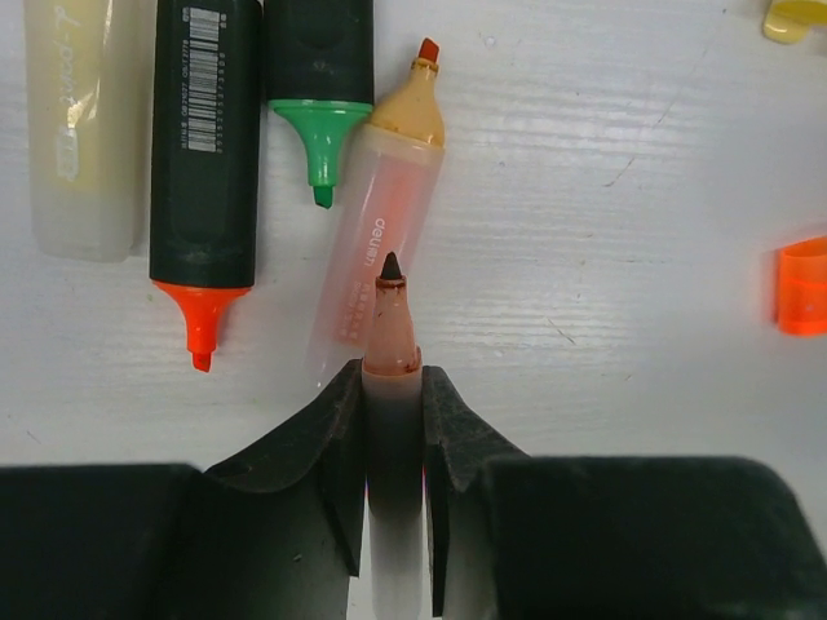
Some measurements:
How far away from the fingertips is the pale yellow barrel located at (80, 129)?
A: 6 cm
B: 27 cm
C: 10 cm
D: 17 cm
C: 10 cm
gripper pushed 6.9 cm where it points... still short of the pastel orange pen located at (375, 220)?
A: Yes
B: No
B: No
Depth of the held pen located at (390, 323) from the viewer?
A: 12 cm
B: 7 cm
A: 12 cm
